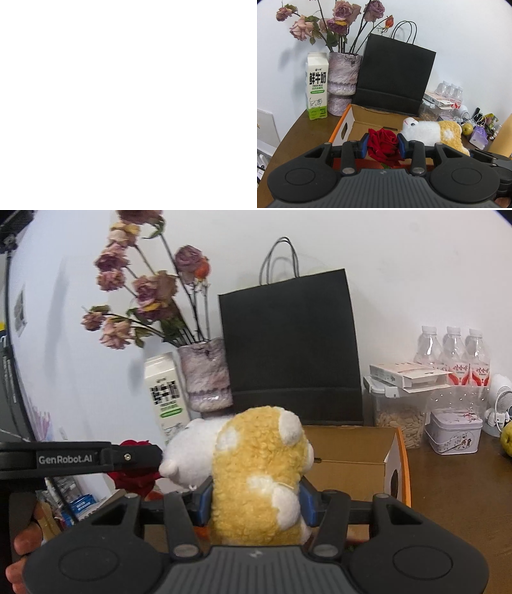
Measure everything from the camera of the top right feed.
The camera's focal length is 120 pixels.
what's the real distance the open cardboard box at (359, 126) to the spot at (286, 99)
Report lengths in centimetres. They're about 45.9 centimetres apart.
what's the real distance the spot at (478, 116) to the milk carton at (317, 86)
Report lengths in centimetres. They're about 94.4 centimetres apart.
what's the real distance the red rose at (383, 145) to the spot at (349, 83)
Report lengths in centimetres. They're about 31.2 centimetres apart.
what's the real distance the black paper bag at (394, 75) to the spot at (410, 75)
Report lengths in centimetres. They're about 5.9 centimetres apart.
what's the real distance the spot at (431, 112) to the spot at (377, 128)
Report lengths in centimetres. They're about 24.3 centimetres apart.
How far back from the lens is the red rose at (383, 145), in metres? Depth: 0.134 metres.
